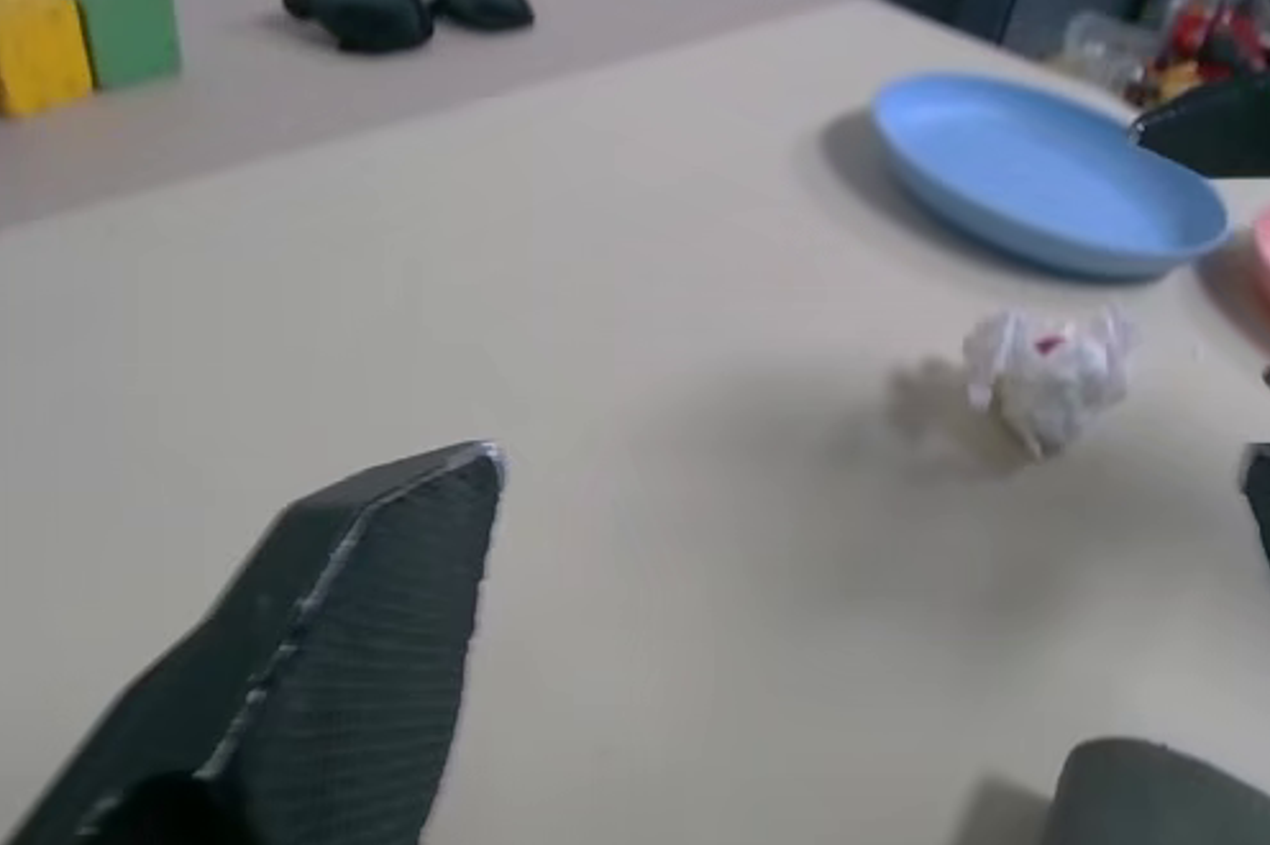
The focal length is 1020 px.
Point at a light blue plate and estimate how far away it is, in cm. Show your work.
Position in the image: (1015, 165)
Edge pixels: (873, 114), (1221, 245)
Size in pixels = √((1221 − 873)² + (245 − 114)²) = 372 px
Actual size ≈ 18.6 cm
Distance from the camera = focal length × actual size / size in pixels = 1020 × 18.6 / 372 = 51.0 cm
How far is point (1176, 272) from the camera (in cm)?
49.8
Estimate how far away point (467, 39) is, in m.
0.547
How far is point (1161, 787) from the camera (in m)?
0.211
